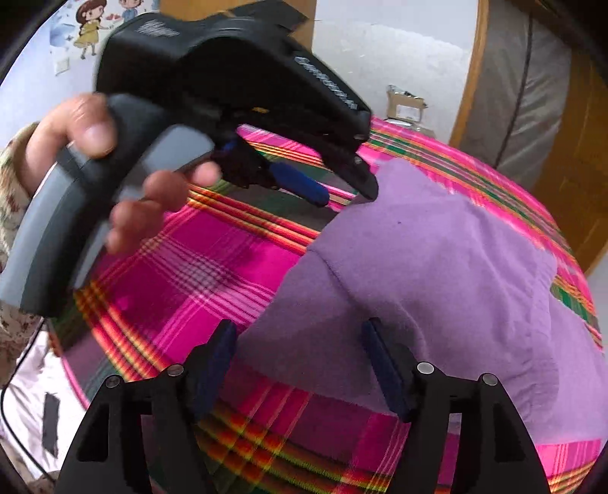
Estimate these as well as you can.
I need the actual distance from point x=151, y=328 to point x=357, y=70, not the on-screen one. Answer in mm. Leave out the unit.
1568
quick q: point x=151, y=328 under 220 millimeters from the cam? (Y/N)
Y
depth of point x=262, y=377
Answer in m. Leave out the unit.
0.111
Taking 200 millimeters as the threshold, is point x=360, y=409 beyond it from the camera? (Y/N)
N
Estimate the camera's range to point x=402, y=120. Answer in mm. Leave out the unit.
1035
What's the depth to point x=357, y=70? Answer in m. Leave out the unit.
1.050
